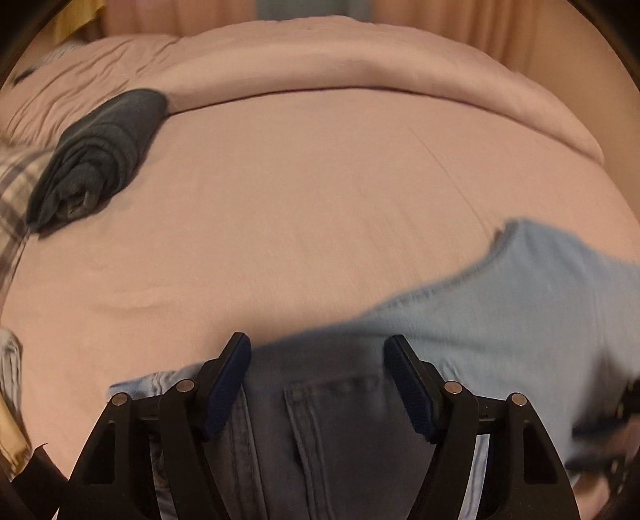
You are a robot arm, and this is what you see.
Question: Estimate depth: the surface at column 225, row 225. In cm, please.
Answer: Looks like 16.7 centimeters.

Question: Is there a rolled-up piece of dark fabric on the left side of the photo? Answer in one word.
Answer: Yes

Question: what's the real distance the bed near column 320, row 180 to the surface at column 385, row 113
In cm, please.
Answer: Looks like 16.9 centimeters.

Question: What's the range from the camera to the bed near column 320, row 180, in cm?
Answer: Depth: 18.9 centimeters.

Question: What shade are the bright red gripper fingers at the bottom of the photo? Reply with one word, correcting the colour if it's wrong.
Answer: Black

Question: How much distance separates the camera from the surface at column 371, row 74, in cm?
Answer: 28.1 centimeters from the camera.

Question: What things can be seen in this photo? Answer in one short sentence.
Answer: A light-blue denim garment, a rolled dark cloth, a plaid cloth, pinkish bedding and black gripper fingers are in view.

